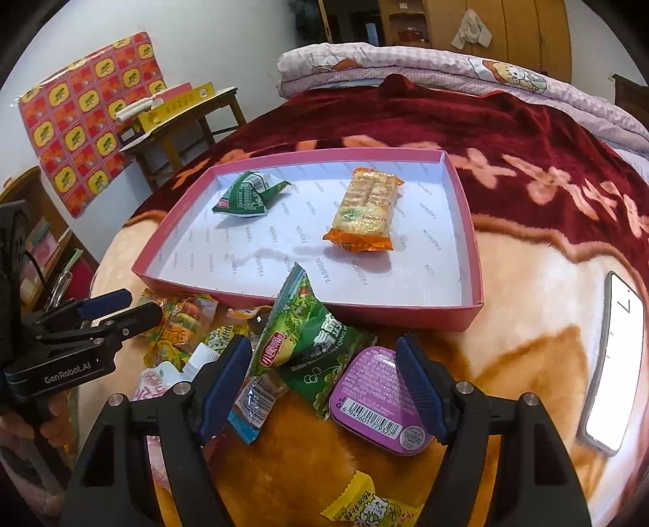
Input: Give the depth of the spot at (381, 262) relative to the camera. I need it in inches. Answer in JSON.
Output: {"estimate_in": 6.9}
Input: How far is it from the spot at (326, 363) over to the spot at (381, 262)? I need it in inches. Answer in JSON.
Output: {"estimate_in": 3.4}
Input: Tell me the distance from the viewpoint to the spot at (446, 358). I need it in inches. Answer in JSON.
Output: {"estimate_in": 5.0}
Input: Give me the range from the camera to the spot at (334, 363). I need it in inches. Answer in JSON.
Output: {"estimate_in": 4.6}
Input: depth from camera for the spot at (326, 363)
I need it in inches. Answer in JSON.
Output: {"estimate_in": 4.6}
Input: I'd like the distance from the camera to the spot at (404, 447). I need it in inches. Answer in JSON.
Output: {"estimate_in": 3.6}
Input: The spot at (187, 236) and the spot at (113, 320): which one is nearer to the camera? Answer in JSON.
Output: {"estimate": "spot at (113, 320)"}
